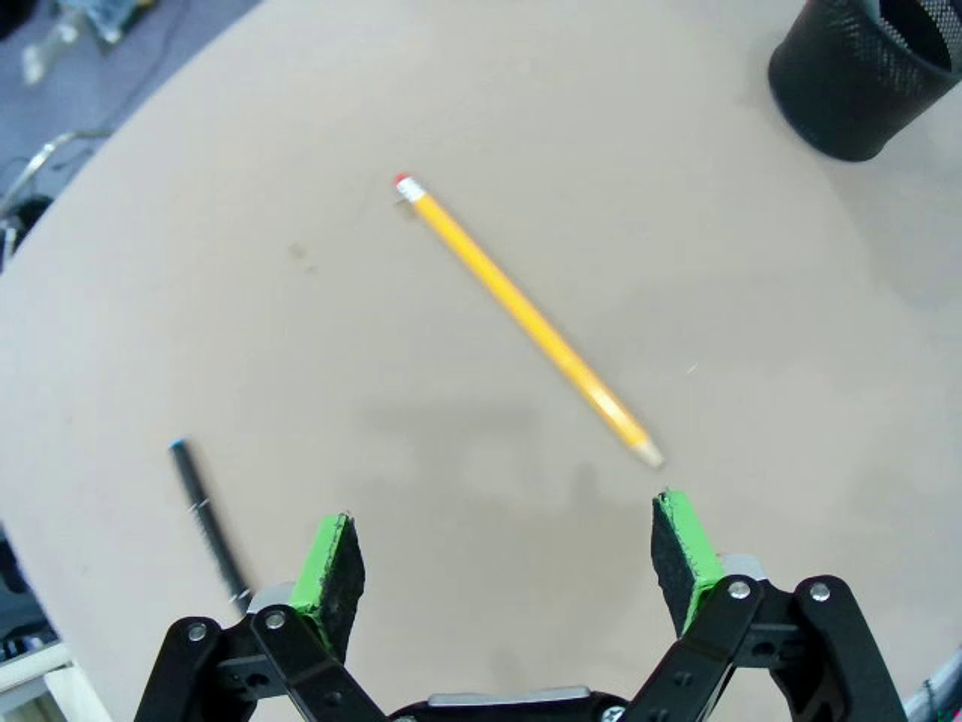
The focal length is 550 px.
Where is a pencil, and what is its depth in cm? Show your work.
Location: (429, 209)
Endpoints: (400, 176), (661, 465)
Size in pixels = sqrt((661 - 400)**2 + (465 - 176)**2) = 389 px
Actual size ~ 18.1 cm
Depth = focal length * actual size / size in pixels = 550 * 18.1 / 389 = 25.6 cm
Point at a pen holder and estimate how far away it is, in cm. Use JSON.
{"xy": [860, 66], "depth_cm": 16.0}
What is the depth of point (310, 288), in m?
0.257
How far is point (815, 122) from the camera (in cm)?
21.3
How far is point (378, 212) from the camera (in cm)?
25.5
